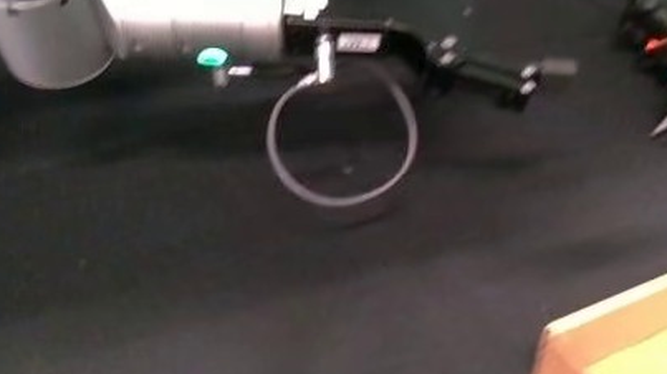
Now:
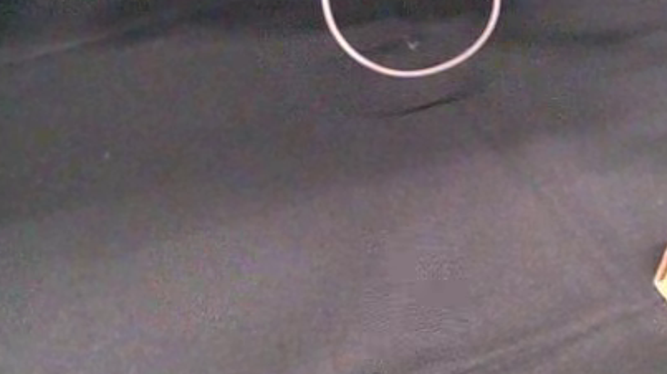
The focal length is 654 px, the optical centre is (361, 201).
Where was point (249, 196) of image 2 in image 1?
[204, 302]
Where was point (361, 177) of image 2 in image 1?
[299, 286]
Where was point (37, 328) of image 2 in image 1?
out of view
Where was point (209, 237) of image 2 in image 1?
[169, 338]
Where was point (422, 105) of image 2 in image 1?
[354, 222]
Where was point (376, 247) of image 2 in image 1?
[309, 347]
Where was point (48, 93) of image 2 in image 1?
[32, 206]
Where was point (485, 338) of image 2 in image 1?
out of view
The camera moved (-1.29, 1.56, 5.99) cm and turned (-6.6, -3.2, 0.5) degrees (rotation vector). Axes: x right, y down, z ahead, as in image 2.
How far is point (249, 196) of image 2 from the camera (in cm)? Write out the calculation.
In image 1: (204, 302)
Lens distortion: small
With the camera's turn undone = (204, 302) rotated by (6.6, 3.2, -0.5) degrees = (244, 226)
Parallax in y = 226 - 196 = 30 px
Pixels from centre = 226 - 201 = 25 px
Depth = (focal length * move down - pixels from centre * move ahead) / parallax = (654 * 1.56 - 25 * 5.99) / 30 = (1020.24 - 149.75) / 30 = 870.49 / 30 = 29.0 cm
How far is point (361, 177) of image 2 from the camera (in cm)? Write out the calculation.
In image 1: (299, 286)
Lens distortion: small
With the camera's turn undone = (299, 286) rotated by (6.6, 3.2, -0.5) degrees = (337, 210)
Parallax in y = 210 - 177 = 33 px
Pixels from centre = 210 - 201 = 9 px
Depth = (focal length * move down - pixels from centre * move ahead) / parallax = (654 * 1.56 - 9 * 5.99) / 33 = (1020.24 - 53.91) / 33 = 966.33 / 33 = 29.3 cm
